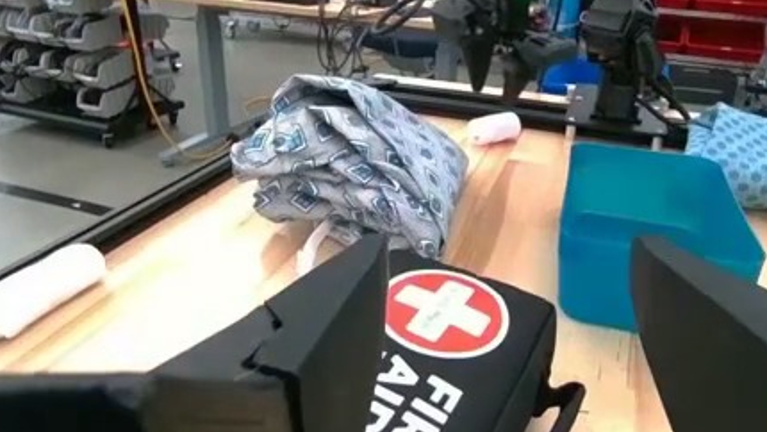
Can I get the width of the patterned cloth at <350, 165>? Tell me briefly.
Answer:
Just about 11.4 cm.
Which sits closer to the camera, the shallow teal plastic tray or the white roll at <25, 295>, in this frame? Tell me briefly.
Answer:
The white roll.
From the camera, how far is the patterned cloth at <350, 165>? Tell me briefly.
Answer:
Looks like 43.5 cm.
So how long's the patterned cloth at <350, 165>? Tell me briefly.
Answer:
Roughly 16.6 cm.
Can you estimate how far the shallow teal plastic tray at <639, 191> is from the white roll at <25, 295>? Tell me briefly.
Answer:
46.5 cm or so.
